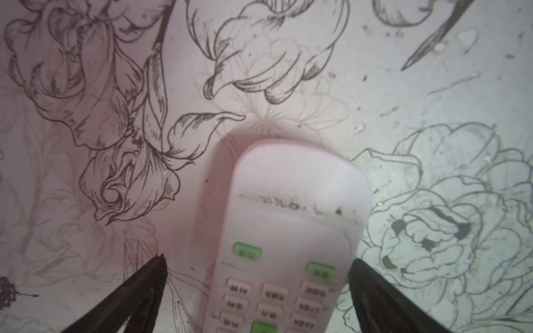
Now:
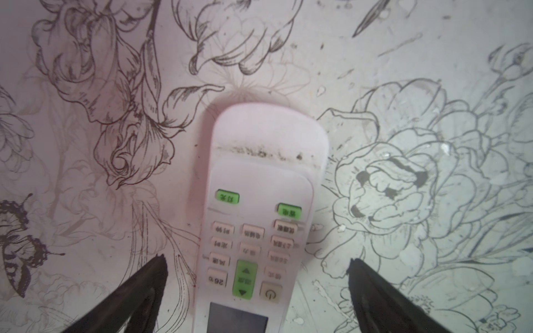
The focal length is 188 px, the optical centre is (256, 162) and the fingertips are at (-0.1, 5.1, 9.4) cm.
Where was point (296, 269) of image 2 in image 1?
[322, 331]
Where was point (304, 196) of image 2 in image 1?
[339, 255]
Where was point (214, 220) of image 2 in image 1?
[228, 276]
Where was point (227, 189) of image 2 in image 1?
[247, 243]
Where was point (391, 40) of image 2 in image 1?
[444, 78]
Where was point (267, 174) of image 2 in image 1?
[298, 229]
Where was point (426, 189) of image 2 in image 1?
[468, 242]
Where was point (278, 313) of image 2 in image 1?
out of view
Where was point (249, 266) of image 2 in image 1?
[267, 329]
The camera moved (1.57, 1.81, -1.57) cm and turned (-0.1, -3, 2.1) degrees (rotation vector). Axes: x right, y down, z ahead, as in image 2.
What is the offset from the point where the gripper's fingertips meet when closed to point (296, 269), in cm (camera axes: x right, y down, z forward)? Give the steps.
Match in image 1: (322, 331)
Lens distortion: small
Corrected for the turn = (322, 331) rotated by (0.1, 3, -2.1) degrees = (339, 331)
Shift in y = 331 − 269 = 62 px
Pixels from centre = 331 − 162 = 169 px
Depth = (focal length × move down − pixels from centre × move ahead) / shift = (188 × 1.81 − 169 × (-1.57)) / 62 = (340.28 − (-265.33)) / 62 = 605.61 / 62 = 9.8 cm
Right of the camera ≈ 2.1 cm
Down from the camera ≈ 5.2 cm
From the fingertips = (right, down, depth) − fingertips = (2.1, 5.2, 9.8) − (-0.1, 5.1, 9.4) = (2.2, 0.1, 0.4) cm
Between the fingers? maybe
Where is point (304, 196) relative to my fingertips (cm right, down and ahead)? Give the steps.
Match in image 1: (339, 255)
Lens distortion: small
Corrected for the turn = (339, 255) rotated by (0.1, 3, -2.1) degrees = (354, 254)
Shift in y = 254 − 196 = 58 px
Pixels from centre = 254 − 162 = 92 px
Depth = (focal length × move down − pixels from centre × move ahead) / shift = (188 × 1.81 − 92 × (-1.57)) / 58 = (340.28 − (-144.44)) / 58 = 484.72 / 58 = 8.4 cm
Right of the camera = (x − centre x) × depth / focal length = (304 − 256) × 8.4 / 188 = 2.1 cm
Down from the camera = (y − centre y) × depth / focal length = (196 − 162) × 8.4 / 188 = 1.5 cm
From the fingertips = (right, down, depth) − fingertips = (2.1, 1.5, 8.4) − (-0.1, 5.1, 9.4) = (2.2, -3.6, -1.0) cm
Between the fingers? no
